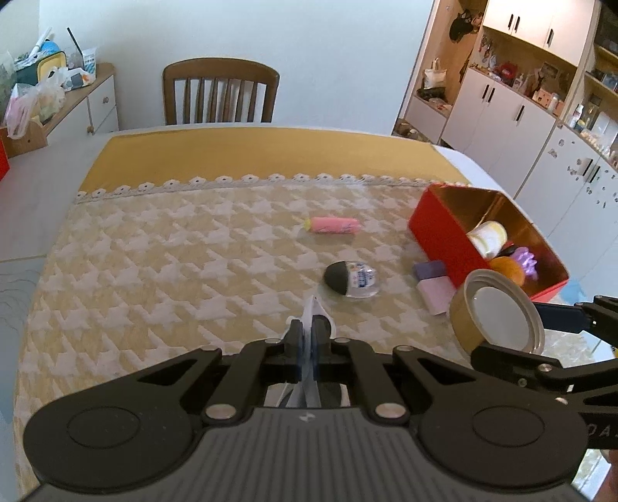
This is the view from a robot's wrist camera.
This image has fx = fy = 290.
Measured in 3D, the distance from the wooden chair near 221,69 to the purple block near 431,269 is 0.994 m.
The actual distance between the lid near 498,313 and the pink tube near 334,225 is close to 0.201 m.
In the real scene, the red tin box near 437,239 and the pink block near 437,294 are separated by 0.070 m, point to point.
The lid near 498,313 sits 0.158 m from the camera.
The range from the camera to the wooden chair near 221,69 is 0.851 m.
